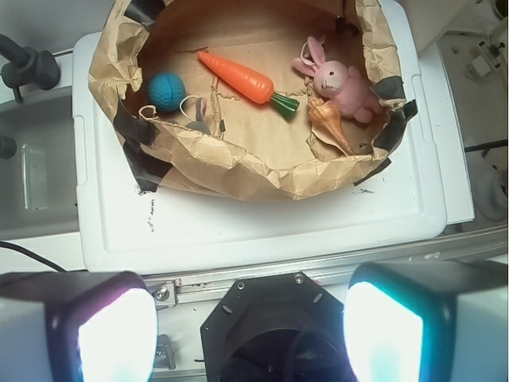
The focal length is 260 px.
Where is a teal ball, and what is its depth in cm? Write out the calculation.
Position in the image: (165, 91)
Edge pixels: (167, 72), (167, 111)
Span in the image = 111 - 72 = 39 px
True span ≈ 4.2 cm
Depth = focal length · true span / span in the image = 260 · 4.2 / 39 = 28.0 cm
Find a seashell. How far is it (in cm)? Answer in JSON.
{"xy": [329, 122], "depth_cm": 26.6}
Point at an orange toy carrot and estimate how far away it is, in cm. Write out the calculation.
Position in the image: (238, 75)
Edge pixels: (241, 92), (252, 69)
Span in the image = √((252 - 241)² + (92 - 69)²) = 25 px
True span ≈ 2.7 cm
Depth = focal length · true span / span in the image = 260 · 2.7 / 25 = 28.1 cm
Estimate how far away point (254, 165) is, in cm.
18.8
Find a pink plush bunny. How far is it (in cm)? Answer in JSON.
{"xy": [338, 83], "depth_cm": 26.3}
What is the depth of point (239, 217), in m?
0.290
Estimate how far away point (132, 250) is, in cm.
28.9
